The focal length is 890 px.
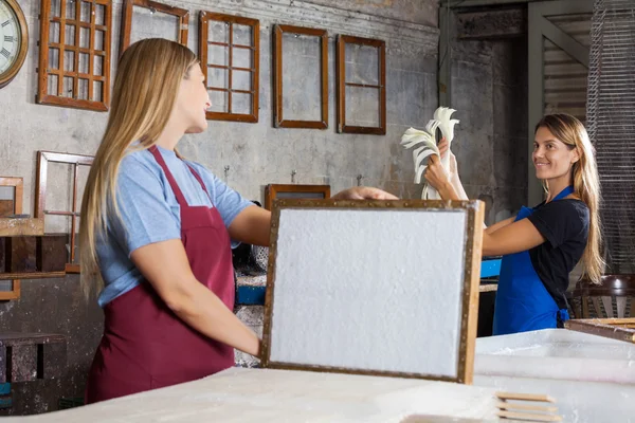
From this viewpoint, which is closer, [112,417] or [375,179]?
[112,417]

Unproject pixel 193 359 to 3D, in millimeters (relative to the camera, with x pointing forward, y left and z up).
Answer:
(2029, 283, -336)

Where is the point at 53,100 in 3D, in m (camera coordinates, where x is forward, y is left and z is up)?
(7.19, 2.13, 0.89)

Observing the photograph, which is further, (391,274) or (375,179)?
(375,179)

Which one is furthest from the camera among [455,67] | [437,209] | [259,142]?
[455,67]

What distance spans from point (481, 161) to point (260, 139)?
10.0 feet

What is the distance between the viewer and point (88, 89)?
746cm

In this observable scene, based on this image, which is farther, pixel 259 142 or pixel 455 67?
pixel 455 67

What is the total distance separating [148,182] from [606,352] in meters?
1.39

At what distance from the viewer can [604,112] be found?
8.57 meters

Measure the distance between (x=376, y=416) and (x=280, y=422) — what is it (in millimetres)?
171

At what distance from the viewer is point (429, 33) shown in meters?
10.3

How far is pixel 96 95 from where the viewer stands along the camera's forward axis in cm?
757

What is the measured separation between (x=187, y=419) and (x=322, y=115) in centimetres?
792

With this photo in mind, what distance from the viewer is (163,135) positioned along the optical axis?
6.90 ft

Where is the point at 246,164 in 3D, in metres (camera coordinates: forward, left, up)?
(8.73, 0.70, 0.46)

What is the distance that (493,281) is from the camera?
6473 mm

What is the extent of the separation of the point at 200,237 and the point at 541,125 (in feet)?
6.16

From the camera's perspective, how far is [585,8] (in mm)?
9641

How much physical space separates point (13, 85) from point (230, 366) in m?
5.50

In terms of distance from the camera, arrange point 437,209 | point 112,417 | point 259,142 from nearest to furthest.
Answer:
point 112,417, point 437,209, point 259,142

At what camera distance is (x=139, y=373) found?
78.8 inches

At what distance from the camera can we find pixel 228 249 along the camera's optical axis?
87.3 inches
